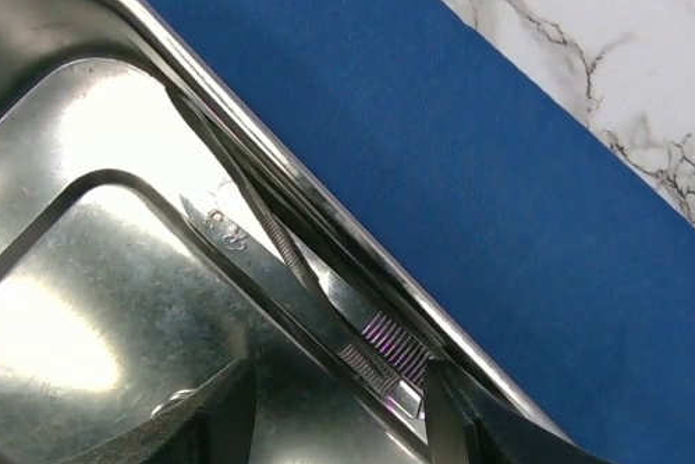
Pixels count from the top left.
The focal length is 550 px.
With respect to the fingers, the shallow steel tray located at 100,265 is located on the left.
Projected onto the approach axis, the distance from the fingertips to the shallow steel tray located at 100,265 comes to 1 in.
